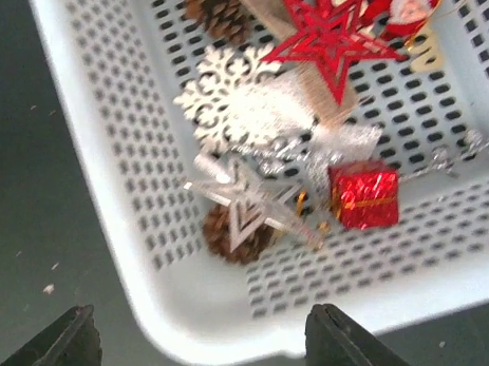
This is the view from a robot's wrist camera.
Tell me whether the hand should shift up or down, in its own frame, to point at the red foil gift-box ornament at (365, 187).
Move the gripper down.
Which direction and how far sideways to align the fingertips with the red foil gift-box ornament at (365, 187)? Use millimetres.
It's 93 mm to the right.
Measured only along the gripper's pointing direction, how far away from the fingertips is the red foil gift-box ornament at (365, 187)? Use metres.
That'd be 0.138 m.
